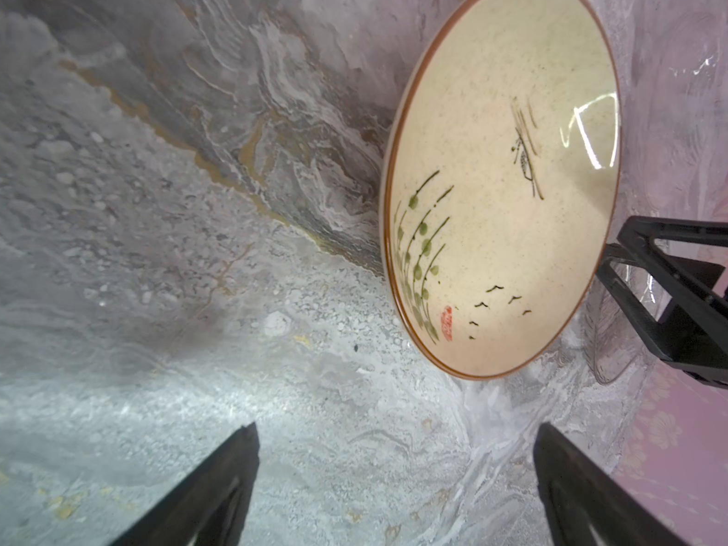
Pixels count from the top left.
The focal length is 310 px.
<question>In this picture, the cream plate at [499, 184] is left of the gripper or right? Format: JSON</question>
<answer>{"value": "right"}</answer>
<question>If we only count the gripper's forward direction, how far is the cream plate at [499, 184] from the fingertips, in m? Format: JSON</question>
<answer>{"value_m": 0.120}</answer>
